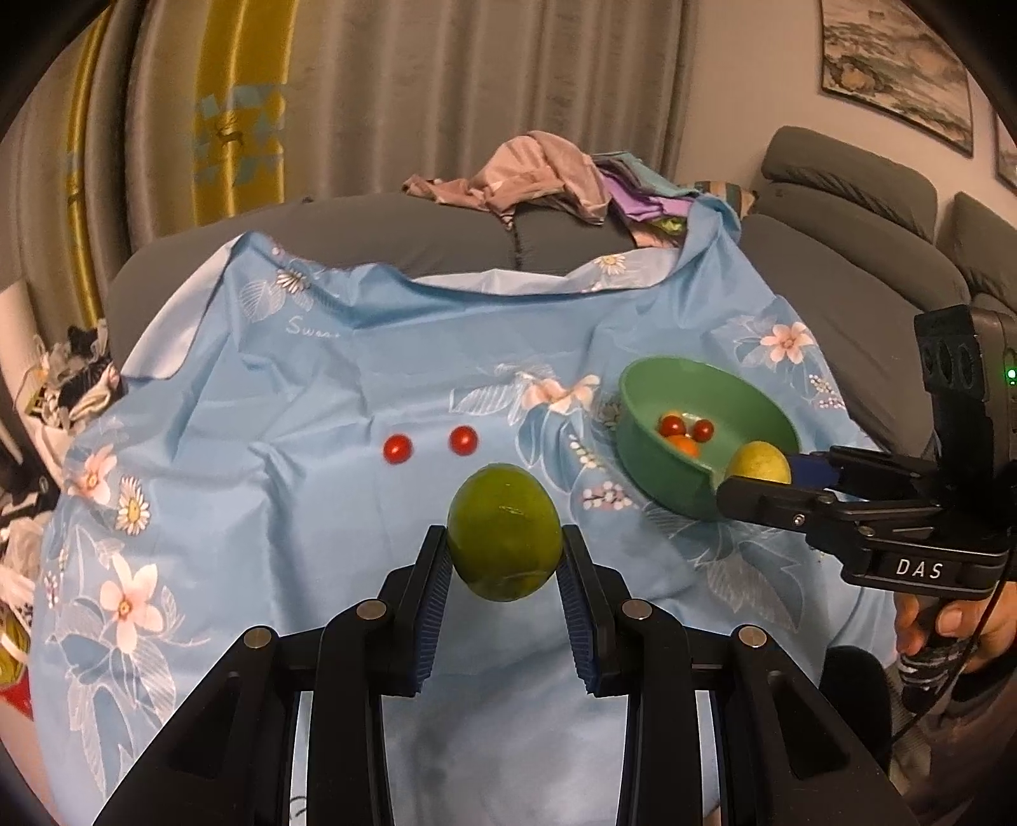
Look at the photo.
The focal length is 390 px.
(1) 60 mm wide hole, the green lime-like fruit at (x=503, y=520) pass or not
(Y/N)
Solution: Y.
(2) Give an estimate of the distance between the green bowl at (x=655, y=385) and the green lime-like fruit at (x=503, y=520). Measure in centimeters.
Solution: The distance is about 37.7 cm.
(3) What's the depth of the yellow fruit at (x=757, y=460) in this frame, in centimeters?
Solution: The depth is 14.6 cm.
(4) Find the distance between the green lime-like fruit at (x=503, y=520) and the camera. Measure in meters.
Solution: About 0.098 m from the camera.
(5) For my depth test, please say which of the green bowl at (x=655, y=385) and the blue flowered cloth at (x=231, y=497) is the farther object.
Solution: I think the green bowl.
